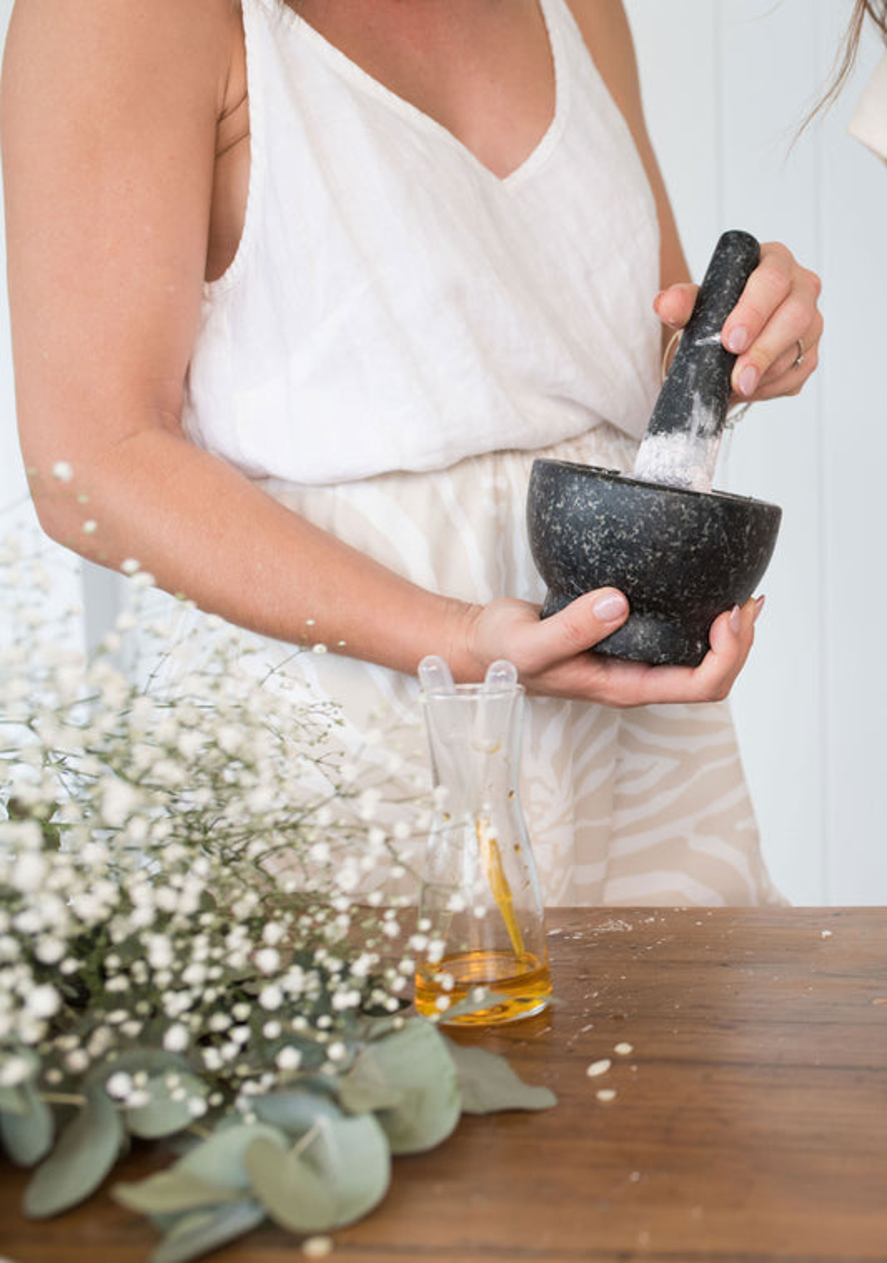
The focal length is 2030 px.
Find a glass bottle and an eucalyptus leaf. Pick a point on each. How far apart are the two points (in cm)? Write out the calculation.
Glass bottle: pixel (480, 857), depth ≈ 98.6 cm
Eucalyptus leaf: pixel (325, 1160), depth ≈ 83.5 cm
Difference across the image ≈ 12.7 cm
Depth difference = 98.6 - 83.5 = 15.1 cm
Straight-line distance = √(difference across the image² + depth difference²) = √(12.7² + 15.1²) = 19.7 cm
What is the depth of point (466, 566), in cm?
133.1
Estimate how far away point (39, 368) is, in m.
1.184
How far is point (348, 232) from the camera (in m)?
1.272
